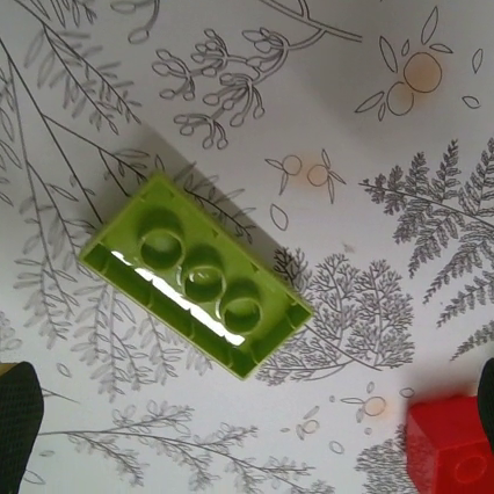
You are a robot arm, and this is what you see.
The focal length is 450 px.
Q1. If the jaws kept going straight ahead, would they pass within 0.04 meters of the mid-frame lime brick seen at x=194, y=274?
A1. yes

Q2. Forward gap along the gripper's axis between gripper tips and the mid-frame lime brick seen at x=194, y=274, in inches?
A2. around 1.7 inches

